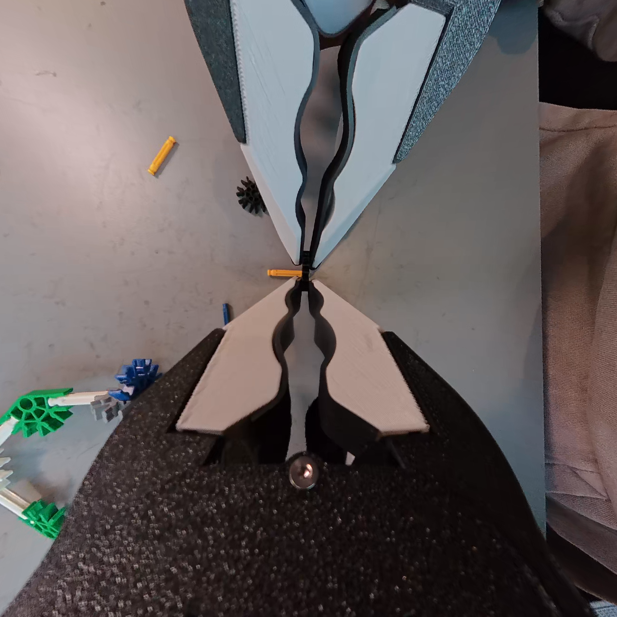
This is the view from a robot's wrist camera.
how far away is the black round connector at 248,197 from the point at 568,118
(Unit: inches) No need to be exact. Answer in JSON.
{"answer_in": 10}
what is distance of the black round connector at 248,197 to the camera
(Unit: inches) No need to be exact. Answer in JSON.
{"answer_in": 6}
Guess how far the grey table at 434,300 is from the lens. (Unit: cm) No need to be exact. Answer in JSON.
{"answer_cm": 17}
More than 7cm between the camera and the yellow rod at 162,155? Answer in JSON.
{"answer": true}
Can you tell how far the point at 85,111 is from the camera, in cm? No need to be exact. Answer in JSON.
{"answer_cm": 16}
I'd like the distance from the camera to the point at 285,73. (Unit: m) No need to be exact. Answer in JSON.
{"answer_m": 0.09}
